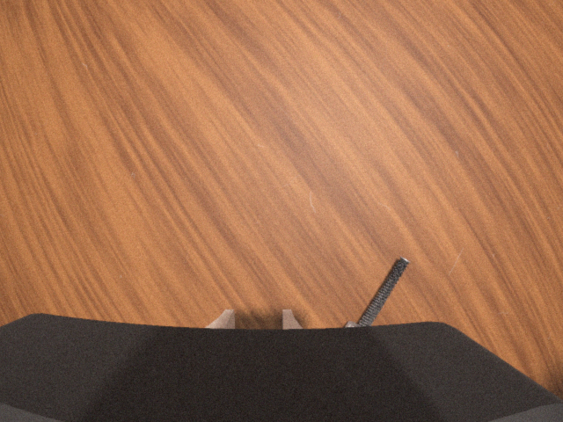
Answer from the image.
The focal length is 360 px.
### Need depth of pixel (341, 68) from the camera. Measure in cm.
16.5

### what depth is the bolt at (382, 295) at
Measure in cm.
15.2

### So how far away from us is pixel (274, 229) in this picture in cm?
16.6

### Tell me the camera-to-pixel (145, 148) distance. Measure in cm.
17.2

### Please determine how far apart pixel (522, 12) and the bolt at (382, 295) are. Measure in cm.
18.8

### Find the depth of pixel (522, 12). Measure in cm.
15.8

